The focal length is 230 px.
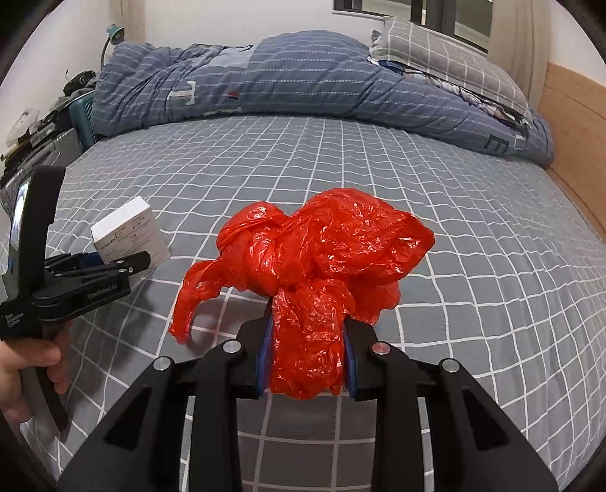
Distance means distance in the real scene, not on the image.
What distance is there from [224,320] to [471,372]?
22.0 centimetres

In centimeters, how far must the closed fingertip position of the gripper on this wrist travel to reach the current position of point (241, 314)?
8.3

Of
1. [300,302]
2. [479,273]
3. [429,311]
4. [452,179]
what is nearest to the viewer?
[300,302]

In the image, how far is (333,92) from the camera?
0.561m

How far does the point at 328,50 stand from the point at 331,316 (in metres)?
0.755

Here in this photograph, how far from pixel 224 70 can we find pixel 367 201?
0.736 meters

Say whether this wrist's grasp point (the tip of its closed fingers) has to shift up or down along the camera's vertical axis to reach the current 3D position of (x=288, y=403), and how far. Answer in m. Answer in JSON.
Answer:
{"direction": "down", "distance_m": 0.073}

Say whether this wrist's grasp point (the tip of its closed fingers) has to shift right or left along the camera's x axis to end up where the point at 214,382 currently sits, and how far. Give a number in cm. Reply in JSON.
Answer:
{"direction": "left", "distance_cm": 2.8}

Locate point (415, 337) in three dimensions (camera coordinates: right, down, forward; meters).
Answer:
(0.090, 0.076, 0.171)

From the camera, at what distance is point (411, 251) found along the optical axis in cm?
10.0

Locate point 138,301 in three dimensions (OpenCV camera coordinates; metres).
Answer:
(-0.168, 0.053, 0.181)

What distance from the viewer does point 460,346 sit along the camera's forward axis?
0.535 feet

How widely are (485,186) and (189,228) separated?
0.578 meters

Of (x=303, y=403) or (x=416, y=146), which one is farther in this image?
(x=416, y=146)

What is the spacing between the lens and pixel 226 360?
6.5 cm

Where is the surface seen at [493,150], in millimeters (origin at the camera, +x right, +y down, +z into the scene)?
(661, -345, 585)

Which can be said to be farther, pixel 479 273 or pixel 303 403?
pixel 479 273

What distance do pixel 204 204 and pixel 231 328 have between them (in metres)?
0.195

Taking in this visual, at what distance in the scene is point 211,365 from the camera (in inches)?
2.43

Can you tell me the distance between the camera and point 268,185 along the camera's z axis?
0.340 metres

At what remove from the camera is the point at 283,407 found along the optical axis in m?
0.134

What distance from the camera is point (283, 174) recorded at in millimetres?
367

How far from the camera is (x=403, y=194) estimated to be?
340 millimetres

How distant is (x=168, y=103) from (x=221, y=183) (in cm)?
59.3

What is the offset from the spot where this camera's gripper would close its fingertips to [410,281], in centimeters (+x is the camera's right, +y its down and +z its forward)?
(9.9, -0.2, 8.5)

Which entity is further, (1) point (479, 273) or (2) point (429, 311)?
(1) point (479, 273)

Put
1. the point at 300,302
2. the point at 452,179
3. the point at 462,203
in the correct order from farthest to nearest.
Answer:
1. the point at 452,179
2. the point at 462,203
3. the point at 300,302
